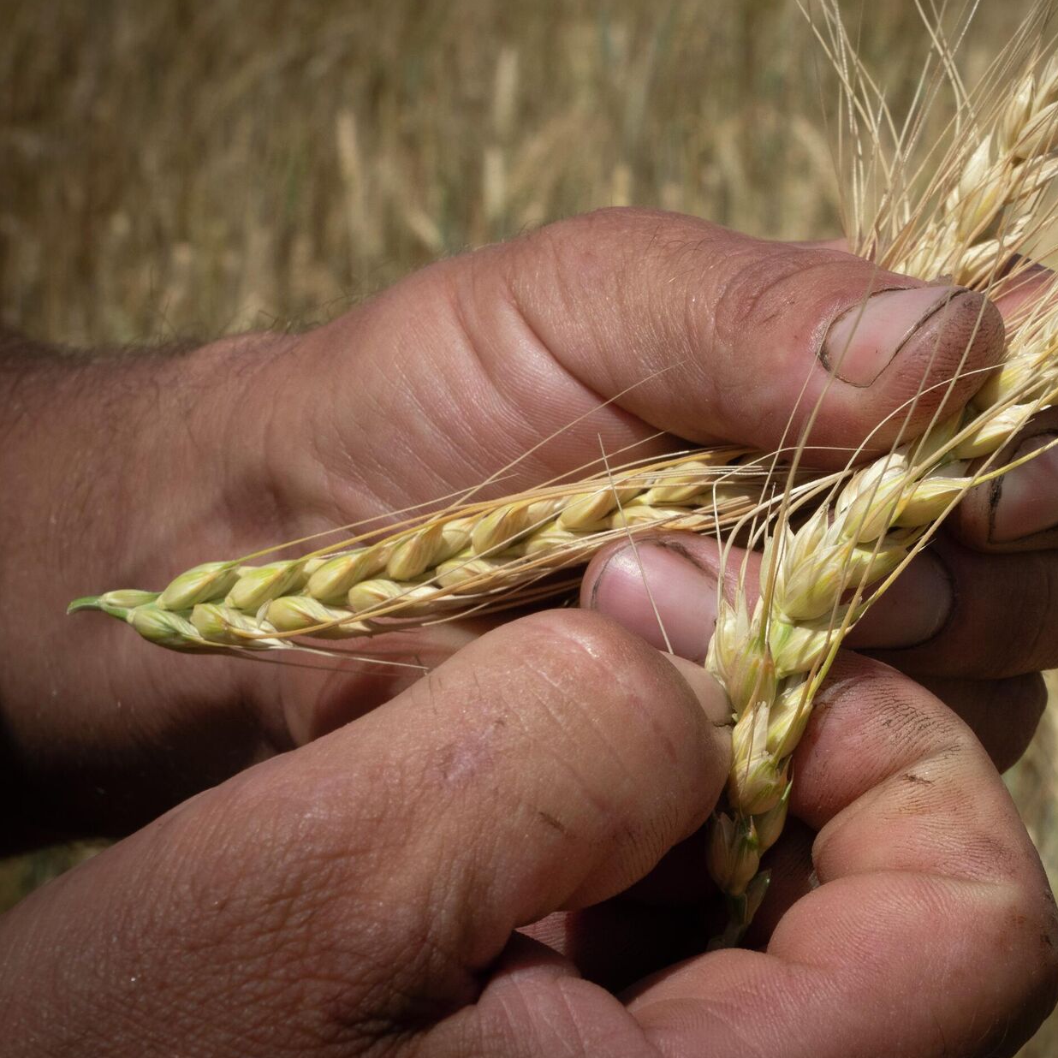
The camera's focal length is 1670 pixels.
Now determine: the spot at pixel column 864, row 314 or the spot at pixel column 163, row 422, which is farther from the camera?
the spot at pixel column 163, row 422
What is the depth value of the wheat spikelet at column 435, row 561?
about 8.1 inches
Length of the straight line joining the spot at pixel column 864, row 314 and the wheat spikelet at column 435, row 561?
about 2.4 inches
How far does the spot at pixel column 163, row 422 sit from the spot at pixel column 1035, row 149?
about 5.4 inches
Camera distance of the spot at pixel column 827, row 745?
about 7.7 inches
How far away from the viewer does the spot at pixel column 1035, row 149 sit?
about 8.3 inches
